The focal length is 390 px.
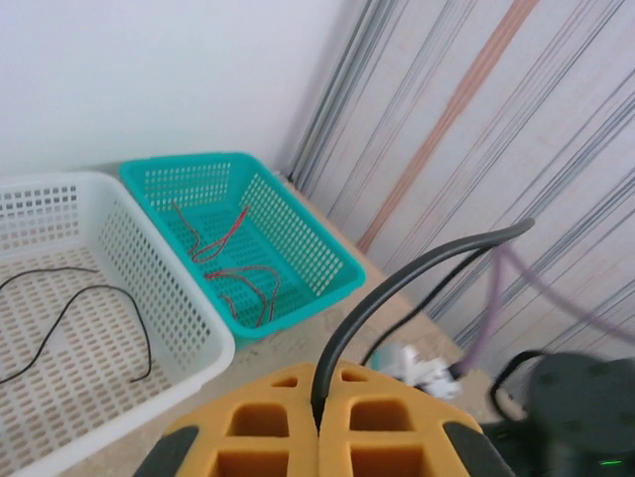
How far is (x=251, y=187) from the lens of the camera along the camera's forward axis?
74.9 cm

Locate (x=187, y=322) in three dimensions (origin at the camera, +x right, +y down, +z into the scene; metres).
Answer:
(-0.153, 0.104, 0.467)

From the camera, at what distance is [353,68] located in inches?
32.33

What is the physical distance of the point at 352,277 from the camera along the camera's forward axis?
62.5cm

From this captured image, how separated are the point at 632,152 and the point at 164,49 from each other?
727 mm

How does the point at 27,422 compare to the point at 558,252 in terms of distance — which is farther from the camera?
the point at 558,252

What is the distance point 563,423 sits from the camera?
0.207 metres

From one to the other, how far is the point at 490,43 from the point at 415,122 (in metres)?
0.186

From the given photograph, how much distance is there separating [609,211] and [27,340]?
0.829 metres

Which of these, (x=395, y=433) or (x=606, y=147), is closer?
(x=395, y=433)

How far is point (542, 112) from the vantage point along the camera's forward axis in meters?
0.633

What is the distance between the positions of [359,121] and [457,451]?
85.1 cm

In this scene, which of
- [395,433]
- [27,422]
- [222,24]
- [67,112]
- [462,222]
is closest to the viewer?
[395,433]

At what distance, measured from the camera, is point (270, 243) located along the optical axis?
0.730m

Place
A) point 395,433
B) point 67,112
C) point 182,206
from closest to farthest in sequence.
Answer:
point 395,433, point 67,112, point 182,206

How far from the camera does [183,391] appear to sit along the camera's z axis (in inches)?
14.59

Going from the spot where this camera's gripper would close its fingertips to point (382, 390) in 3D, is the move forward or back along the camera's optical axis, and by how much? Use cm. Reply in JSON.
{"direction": "back", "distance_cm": 1.9}

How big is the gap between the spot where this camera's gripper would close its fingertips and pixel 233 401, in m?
0.027

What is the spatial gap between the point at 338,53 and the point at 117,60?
0.458m

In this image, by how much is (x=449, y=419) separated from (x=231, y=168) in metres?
0.709

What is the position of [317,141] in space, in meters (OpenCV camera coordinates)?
(0.008, -0.225, 0.924)

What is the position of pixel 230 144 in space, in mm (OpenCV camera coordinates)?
(-182, -201, 851)

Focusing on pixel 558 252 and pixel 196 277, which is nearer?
pixel 196 277

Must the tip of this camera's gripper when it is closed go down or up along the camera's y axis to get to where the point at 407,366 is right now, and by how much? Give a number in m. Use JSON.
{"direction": "down", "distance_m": 0.055}

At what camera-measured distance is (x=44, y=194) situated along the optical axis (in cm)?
49.9

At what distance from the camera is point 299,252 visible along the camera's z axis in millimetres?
691

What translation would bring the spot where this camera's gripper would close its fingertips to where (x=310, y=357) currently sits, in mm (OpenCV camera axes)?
(-6, 151, 498)
